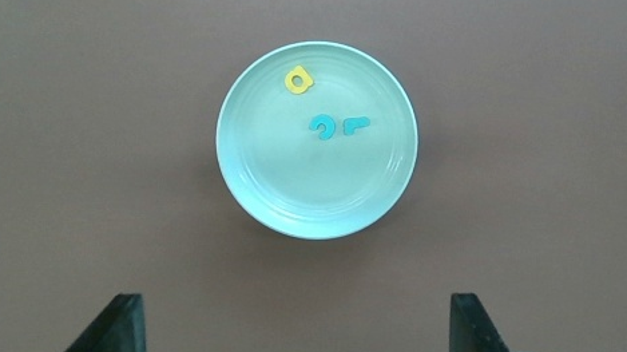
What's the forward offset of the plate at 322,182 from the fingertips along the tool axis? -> 367 millimeters from the fingertips.
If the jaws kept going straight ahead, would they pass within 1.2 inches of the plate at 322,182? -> No
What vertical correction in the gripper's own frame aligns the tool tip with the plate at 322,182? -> The gripper should go 46 millimeters down.
